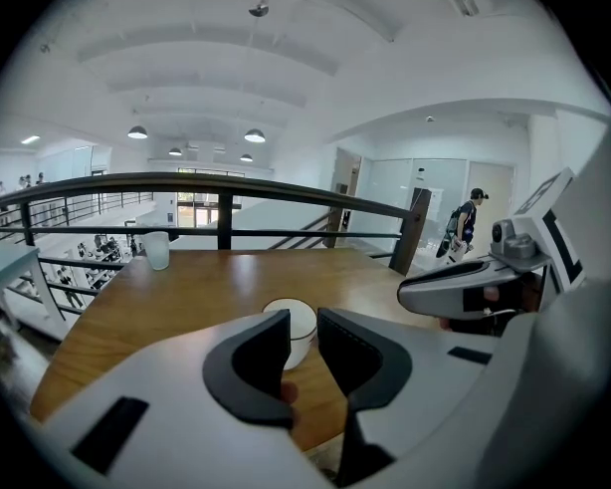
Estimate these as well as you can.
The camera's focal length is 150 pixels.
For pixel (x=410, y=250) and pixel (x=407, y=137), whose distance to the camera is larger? pixel (x=407, y=137)
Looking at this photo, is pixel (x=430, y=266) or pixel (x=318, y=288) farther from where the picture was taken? pixel (x=430, y=266)
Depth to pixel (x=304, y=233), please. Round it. 0.8 metres
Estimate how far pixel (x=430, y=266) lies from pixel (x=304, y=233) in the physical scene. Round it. 3.6 metres
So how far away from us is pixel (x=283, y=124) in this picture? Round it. 3.7 metres
